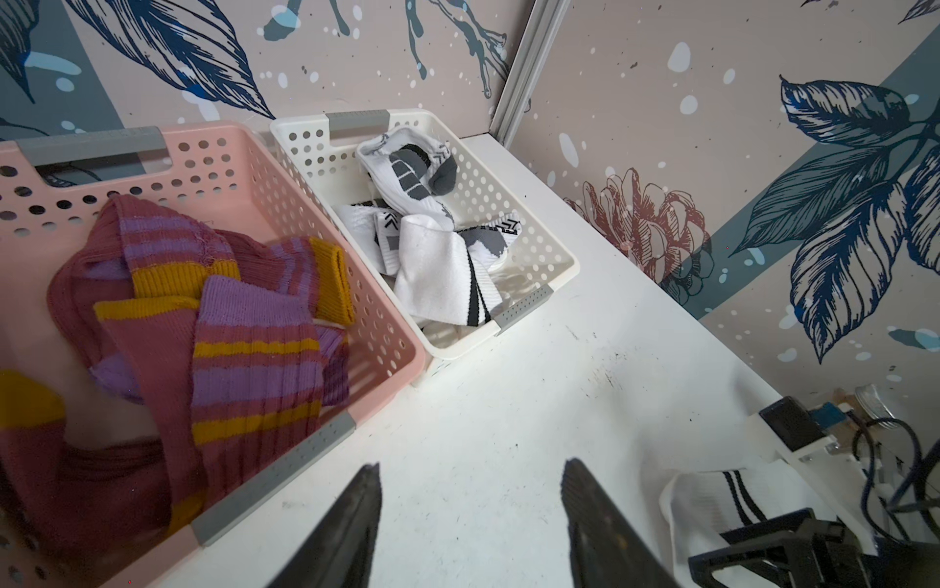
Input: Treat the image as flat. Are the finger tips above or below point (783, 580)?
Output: Above
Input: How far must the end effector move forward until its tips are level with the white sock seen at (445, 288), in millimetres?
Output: About 181 mm
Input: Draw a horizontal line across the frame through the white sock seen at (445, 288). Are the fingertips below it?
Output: Yes
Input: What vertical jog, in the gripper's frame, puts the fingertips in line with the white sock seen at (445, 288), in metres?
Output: Down: 0.036 m
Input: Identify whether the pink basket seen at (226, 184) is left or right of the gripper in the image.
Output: Left
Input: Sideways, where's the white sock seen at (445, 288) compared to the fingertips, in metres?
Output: Left: 0.018 m
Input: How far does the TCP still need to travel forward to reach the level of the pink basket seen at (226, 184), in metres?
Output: About 0.285 m
